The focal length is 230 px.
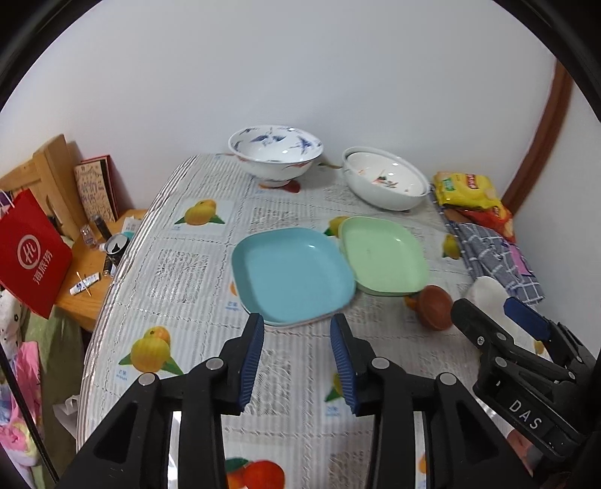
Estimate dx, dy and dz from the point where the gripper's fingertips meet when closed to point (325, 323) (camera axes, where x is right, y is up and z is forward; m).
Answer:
(0.036, -0.041, 0.151)

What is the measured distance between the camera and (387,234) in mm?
387

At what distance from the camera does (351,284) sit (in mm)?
273

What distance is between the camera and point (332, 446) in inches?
7.40

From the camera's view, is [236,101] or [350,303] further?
[236,101]

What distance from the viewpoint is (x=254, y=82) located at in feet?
1.244

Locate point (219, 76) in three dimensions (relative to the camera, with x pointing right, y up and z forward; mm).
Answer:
(-168, 399, 360)

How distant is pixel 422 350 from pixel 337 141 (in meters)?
0.468

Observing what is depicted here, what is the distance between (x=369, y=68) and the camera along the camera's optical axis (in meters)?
0.344

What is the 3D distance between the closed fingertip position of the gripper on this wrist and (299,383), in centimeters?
14.1

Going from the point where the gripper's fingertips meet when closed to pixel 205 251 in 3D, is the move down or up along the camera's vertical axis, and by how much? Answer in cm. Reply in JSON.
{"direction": "up", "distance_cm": 5.1}

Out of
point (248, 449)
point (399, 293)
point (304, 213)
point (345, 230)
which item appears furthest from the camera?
point (304, 213)

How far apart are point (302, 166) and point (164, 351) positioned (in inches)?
13.89

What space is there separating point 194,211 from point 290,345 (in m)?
0.276

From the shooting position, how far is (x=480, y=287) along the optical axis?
289mm

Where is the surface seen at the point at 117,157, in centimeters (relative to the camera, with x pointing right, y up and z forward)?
(-52.1, 30.4, 46.7)

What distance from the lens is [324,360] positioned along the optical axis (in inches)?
9.89

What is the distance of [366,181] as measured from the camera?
0.380 m

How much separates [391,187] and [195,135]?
483 mm

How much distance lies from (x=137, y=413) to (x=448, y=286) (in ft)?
1.417

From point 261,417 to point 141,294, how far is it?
0.727ft

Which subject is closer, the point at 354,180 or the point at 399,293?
the point at 399,293

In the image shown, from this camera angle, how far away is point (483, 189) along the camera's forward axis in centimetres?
41.3

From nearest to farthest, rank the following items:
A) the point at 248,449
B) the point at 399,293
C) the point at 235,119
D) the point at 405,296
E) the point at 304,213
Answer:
the point at 248,449, the point at 399,293, the point at 405,296, the point at 304,213, the point at 235,119

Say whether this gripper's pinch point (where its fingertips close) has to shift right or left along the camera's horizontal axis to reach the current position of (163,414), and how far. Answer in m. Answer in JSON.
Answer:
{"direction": "left", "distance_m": 0.042}

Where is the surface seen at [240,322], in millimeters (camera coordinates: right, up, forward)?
(-68, -72, 267)
